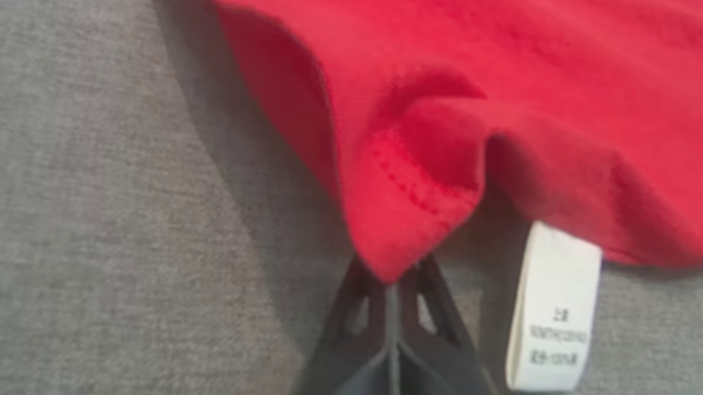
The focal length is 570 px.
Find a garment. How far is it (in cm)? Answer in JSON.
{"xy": [536, 8], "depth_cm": 16.5}
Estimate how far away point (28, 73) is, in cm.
10.7
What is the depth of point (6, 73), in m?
0.106
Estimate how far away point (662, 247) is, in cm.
13.9
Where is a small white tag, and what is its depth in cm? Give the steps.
Pixel: (557, 283)
Edges: (541, 392), (566, 234)
Apparent size = sqrt((566 - 541)^2 + (392 - 234)^2) = 160 px
True size ≈ 3.4 cm
Depth = focal length * true size / apparent size = 570 * 3.4 / 160 = 12.1 cm
